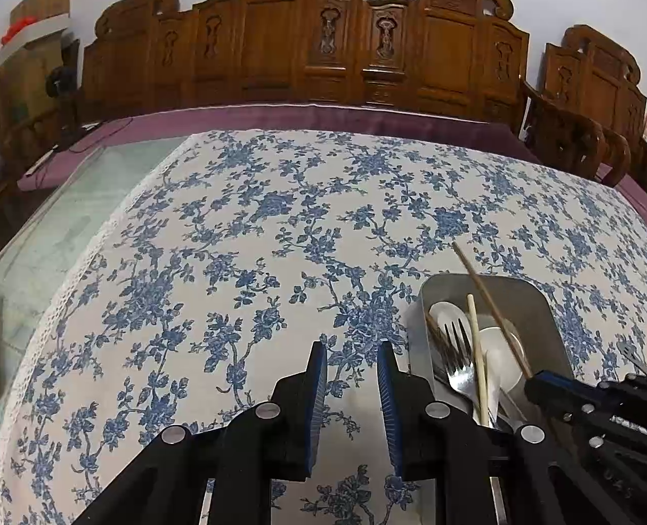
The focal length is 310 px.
Q1. So how far is pixel (x=266, y=111) from pixel (x=424, y=223)?
(1) 497 mm
(2) 874 mm
A1. (2) 874 mm

Q2. does pixel (x=266, y=111) sit further than 710 mm away from the lens
(1) No
(2) Yes
A2. (2) Yes

Q3. Pixel (x=241, y=92) is how far from the camera?
(1) 1582 mm
(2) 776 mm
(3) 1108 mm
A3. (3) 1108 mm

